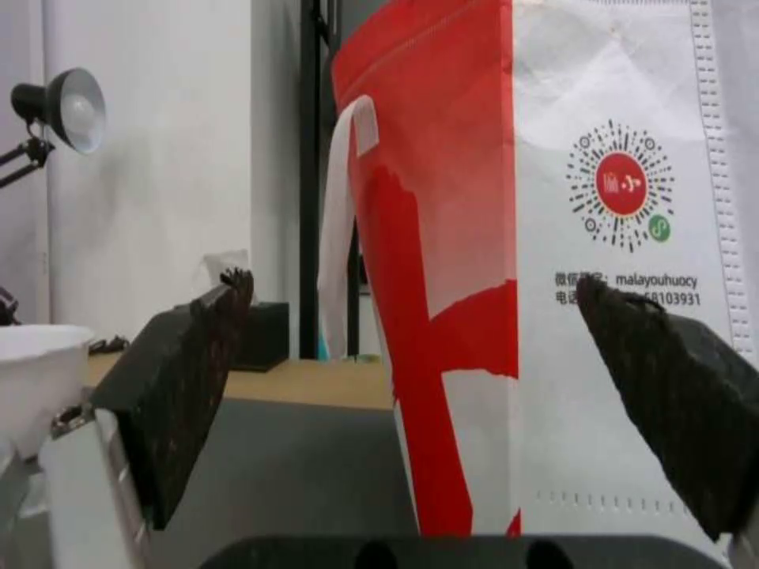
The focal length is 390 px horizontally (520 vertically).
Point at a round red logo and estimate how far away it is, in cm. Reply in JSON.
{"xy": [621, 176], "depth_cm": 17.3}
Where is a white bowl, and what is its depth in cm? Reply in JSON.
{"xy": [43, 358], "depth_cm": 40.2}
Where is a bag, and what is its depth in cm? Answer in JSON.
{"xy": [536, 145], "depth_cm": 17.8}
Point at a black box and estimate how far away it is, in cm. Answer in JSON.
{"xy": [265, 344], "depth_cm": 75.8}
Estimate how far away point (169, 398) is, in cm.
8.0
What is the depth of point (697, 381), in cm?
7.8
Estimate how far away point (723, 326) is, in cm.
16.2
